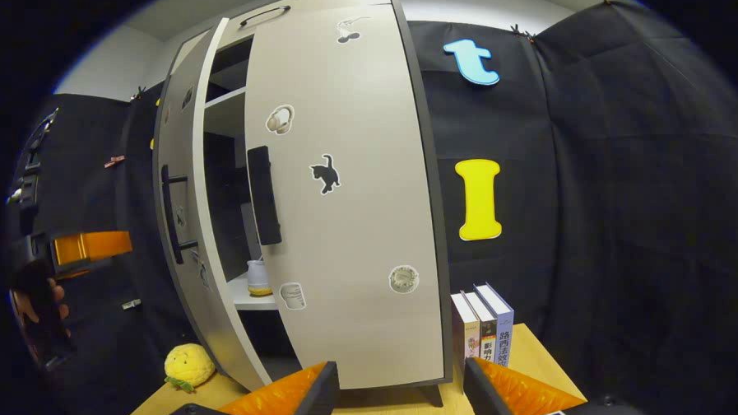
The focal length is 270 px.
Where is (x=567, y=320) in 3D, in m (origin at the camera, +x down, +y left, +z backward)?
(0.463, -0.759, -0.701)

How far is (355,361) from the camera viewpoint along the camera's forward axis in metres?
0.369

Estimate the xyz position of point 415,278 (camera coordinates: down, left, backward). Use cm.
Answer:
(11.6, -6.6, -36.0)

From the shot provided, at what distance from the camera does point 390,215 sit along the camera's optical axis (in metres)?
0.356

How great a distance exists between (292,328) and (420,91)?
1.495 feet

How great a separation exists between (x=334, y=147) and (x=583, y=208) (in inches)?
33.38

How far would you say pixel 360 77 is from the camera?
348 millimetres

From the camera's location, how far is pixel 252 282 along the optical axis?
1.449 ft

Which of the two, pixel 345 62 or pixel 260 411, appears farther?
pixel 345 62

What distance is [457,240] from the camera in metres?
0.792

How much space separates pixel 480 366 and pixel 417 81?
39.2 centimetres

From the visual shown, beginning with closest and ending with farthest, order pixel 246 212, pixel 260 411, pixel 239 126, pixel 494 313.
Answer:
pixel 260 411, pixel 494 313, pixel 239 126, pixel 246 212

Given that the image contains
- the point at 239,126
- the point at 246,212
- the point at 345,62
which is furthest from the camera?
the point at 246,212

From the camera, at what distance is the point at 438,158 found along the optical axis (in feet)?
2.588

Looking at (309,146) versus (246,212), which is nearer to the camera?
(309,146)

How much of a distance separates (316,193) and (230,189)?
1.465ft

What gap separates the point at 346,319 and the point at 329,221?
0.171 meters

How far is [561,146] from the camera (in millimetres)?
766

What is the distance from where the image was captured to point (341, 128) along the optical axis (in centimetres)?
35.1

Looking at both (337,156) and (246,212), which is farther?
(246,212)

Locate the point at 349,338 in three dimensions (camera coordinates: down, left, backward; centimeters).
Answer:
(23.3, 3.6, -36.7)

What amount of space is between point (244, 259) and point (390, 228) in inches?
20.20

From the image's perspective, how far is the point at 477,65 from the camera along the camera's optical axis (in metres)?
0.799
